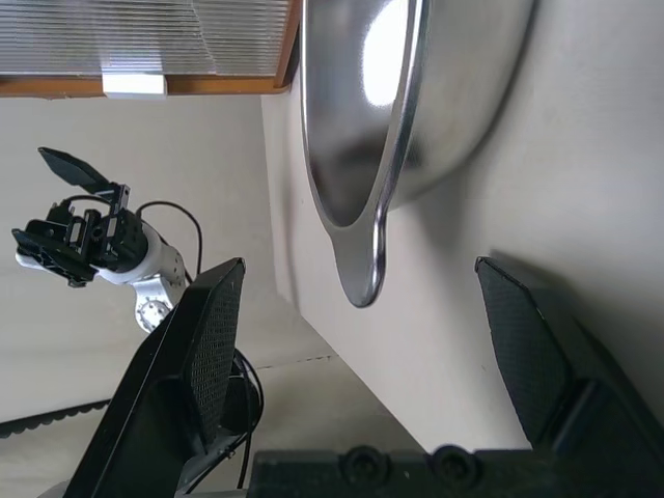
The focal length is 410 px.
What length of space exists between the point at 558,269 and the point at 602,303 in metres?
0.012

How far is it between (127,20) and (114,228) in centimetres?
17.5

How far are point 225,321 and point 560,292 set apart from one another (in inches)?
3.05

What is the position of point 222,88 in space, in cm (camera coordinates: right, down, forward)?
(-11.4, -17.4, 44.7)

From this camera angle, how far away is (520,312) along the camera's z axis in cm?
8.2

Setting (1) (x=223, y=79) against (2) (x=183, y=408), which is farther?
(1) (x=223, y=79)

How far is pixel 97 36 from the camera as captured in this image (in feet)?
1.138

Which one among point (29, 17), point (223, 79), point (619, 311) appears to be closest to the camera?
point (619, 311)

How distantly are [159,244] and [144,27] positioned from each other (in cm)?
20.4

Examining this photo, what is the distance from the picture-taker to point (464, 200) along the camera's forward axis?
12.8 cm

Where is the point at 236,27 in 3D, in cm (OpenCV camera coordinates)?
(-7.8, -18.9, 34.9)

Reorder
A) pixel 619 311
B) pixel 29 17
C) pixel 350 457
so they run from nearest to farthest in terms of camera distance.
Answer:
pixel 350 457 < pixel 619 311 < pixel 29 17

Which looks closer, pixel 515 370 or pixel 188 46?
pixel 515 370

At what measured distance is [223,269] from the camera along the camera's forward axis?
0.097 metres

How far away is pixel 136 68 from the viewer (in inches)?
16.14

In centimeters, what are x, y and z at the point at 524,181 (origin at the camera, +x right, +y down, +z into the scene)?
(5.0, -1.6, 10.2)

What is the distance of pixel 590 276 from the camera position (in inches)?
3.45

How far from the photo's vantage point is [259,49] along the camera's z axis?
1.277 ft

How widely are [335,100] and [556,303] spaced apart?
0.149 metres

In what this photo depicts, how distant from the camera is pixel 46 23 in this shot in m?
0.321

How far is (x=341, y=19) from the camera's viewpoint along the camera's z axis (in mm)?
188

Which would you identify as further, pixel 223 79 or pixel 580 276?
pixel 223 79

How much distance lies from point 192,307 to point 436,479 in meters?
0.052
